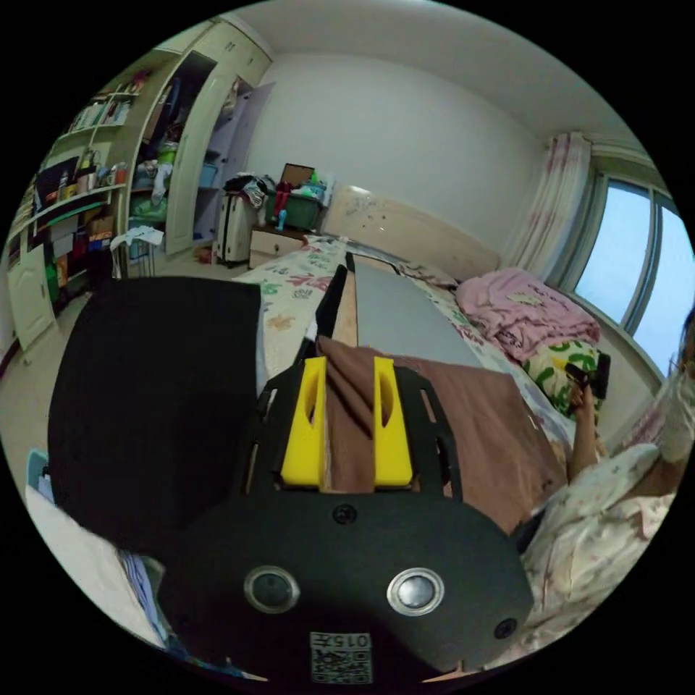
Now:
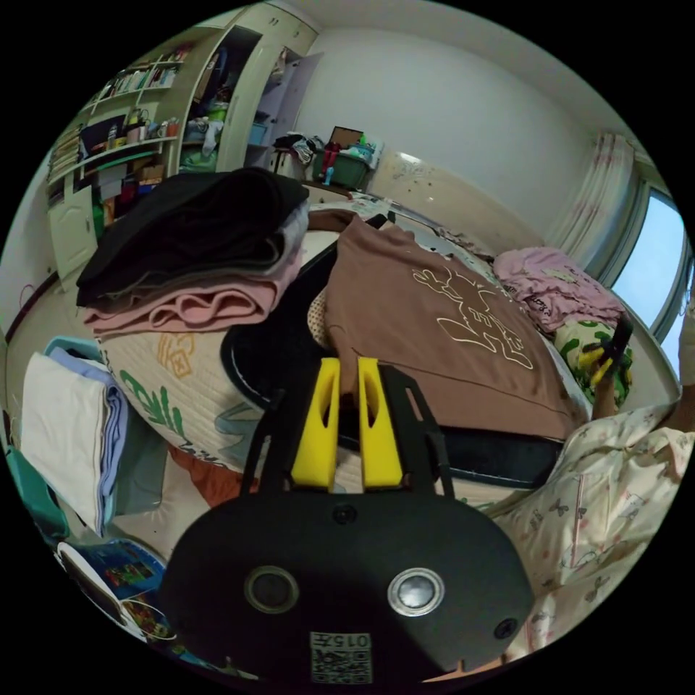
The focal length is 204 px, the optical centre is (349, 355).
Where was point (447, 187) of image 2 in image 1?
[401, 218]
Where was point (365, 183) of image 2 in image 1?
[319, 222]
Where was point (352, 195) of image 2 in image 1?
[307, 238]
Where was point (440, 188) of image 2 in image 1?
[394, 220]
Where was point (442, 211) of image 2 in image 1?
[398, 243]
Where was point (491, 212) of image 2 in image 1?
[447, 237]
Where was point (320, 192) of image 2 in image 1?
[274, 238]
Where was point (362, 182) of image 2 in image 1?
[315, 222]
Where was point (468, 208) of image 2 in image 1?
[424, 237]
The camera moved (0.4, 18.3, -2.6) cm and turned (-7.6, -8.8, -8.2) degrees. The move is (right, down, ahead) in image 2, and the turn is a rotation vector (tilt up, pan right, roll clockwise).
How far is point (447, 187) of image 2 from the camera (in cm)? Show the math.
Same point in image 1: (401, 218)
Lens distortion: too large to triangulate
Depth ≈ 150.5 cm
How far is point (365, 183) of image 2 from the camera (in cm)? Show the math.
Same point in image 1: (319, 222)
Lens distortion: too large to triangulate
Depth ≈ 165.6 cm
